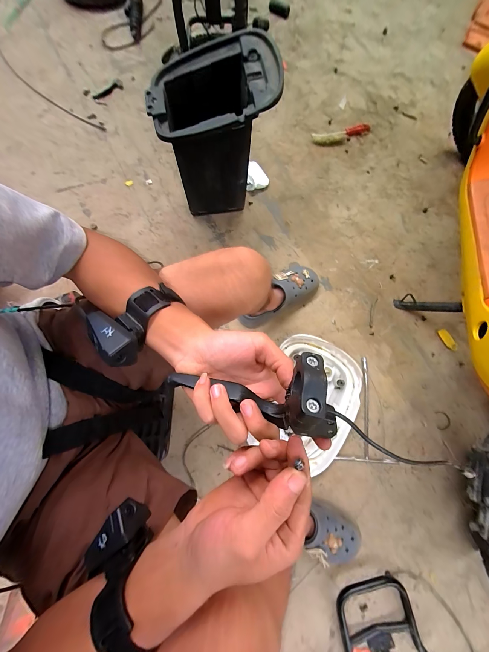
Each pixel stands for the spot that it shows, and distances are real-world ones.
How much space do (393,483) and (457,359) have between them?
40.7 cm

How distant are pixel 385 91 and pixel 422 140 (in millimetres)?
258

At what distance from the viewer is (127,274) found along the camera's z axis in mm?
276

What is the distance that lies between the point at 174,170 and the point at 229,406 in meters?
0.88

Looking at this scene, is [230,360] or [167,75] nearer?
[230,360]

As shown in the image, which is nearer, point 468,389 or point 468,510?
point 468,510

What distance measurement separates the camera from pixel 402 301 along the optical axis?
741 mm

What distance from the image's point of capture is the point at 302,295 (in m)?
0.72

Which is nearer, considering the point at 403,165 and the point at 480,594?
the point at 480,594

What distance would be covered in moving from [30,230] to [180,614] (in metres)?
0.35

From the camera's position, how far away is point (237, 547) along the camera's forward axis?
0.15 meters

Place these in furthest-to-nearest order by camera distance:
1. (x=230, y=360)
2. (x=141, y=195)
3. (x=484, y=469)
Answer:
1. (x=141, y=195)
2. (x=484, y=469)
3. (x=230, y=360)

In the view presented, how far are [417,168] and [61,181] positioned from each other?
1271mm

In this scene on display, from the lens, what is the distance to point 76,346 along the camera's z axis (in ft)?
1.15

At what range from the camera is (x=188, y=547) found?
17.9cm

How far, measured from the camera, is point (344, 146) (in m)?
0.86

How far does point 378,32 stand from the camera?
1.11 meters

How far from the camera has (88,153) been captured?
83.7 centimetres

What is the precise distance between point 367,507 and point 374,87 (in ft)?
4.80

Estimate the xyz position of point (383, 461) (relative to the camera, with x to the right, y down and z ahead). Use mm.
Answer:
(372, 362, 634)

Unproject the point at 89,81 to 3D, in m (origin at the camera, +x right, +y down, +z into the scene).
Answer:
(-0.568, -0.893, 0.864)

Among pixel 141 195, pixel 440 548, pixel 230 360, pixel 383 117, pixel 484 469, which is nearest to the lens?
pixel 230 360

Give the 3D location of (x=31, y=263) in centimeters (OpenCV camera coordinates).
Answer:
(-21.6, -6.3, 24.0)
